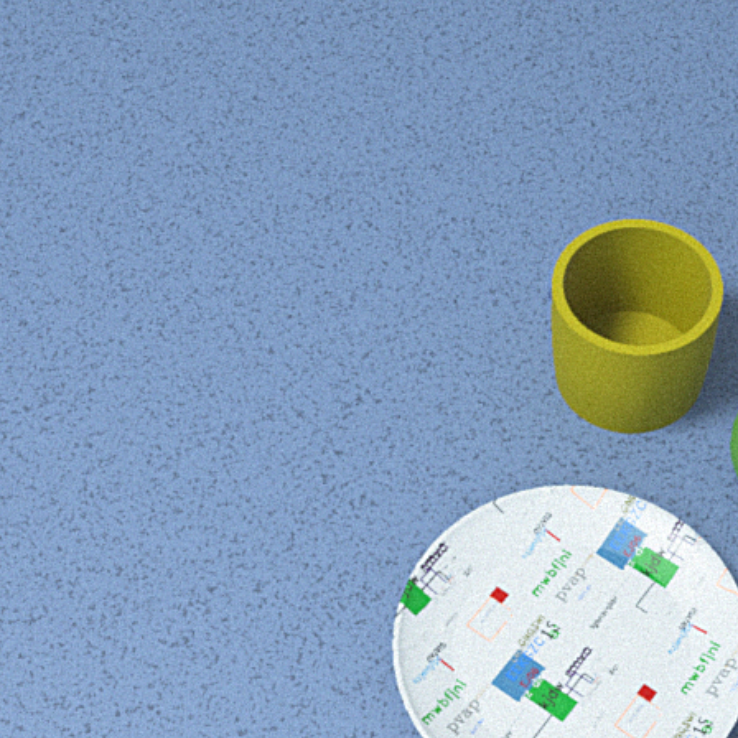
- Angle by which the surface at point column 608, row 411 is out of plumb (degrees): 4
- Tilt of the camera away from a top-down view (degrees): 35
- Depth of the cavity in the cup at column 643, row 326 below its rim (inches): 2.1
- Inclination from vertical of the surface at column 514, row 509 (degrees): 63
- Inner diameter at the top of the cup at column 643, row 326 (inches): 2.3
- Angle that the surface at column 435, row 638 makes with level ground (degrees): 18
